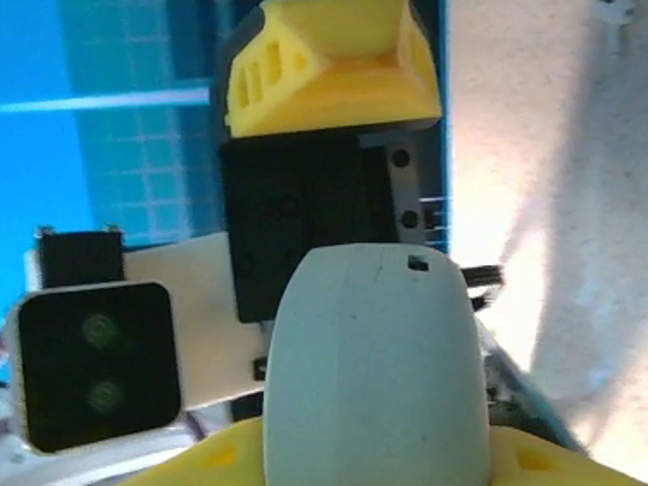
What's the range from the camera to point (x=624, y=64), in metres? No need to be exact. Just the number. 0.35
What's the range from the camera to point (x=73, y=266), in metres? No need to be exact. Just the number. 0.19
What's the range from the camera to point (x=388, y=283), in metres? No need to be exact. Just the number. 0.08
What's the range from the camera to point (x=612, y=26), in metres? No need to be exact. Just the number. 0.34
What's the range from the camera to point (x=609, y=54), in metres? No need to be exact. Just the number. 0.36
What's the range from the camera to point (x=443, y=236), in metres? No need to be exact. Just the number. 0.81
